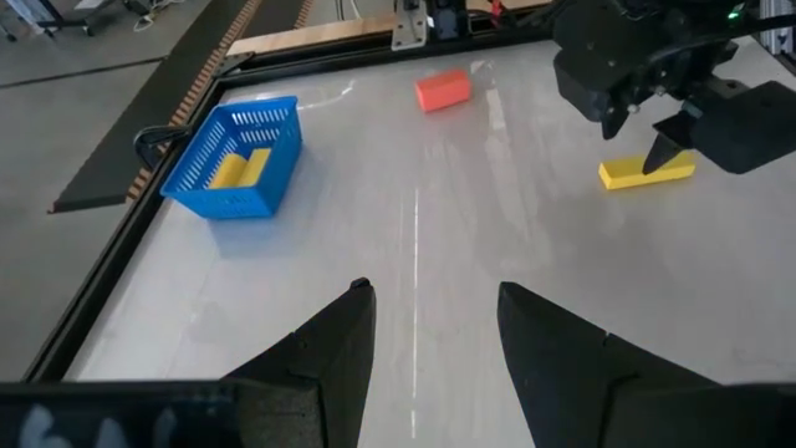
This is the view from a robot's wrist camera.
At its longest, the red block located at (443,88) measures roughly 65 millimetres.
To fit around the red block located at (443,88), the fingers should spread 37 millimetres.
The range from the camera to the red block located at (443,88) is 486 millimetres.
